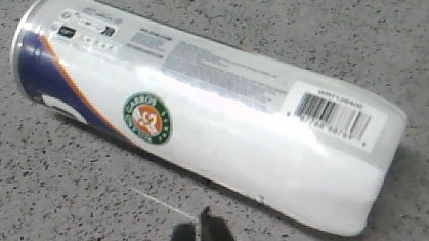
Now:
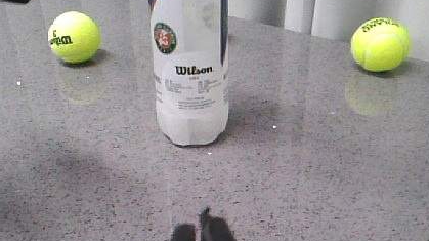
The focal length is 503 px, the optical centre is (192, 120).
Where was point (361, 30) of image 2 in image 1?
out of view
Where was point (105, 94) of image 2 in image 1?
out of view
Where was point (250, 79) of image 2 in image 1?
out of view
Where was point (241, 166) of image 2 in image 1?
hidden
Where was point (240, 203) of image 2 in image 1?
hidden
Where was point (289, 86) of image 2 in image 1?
out of view
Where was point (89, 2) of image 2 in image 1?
out of view
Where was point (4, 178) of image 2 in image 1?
out of view
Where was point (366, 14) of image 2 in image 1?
out of view
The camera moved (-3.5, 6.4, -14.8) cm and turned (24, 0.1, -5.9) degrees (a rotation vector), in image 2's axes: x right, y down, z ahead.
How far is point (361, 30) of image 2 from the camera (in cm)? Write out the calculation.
Same point in image 1: out of view, so can't triangulate
Estimated depth ≈ 62.9 cm
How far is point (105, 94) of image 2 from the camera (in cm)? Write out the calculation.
Same point in image 1: out of view, so can't triangulate
Estimated depth ≈ 61.1 cm
